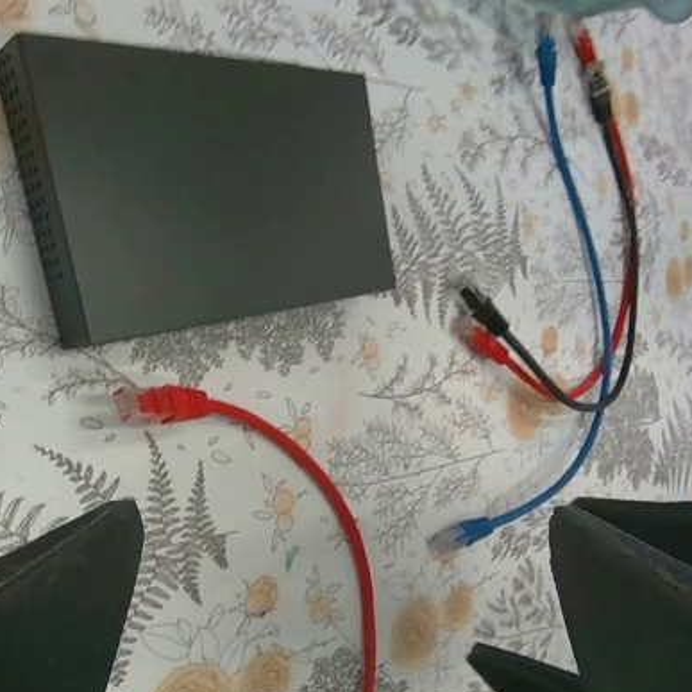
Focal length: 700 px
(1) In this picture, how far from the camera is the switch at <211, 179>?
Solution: Approx. 26.4 cm
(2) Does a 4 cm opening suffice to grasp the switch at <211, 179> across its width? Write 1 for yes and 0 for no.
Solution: 0
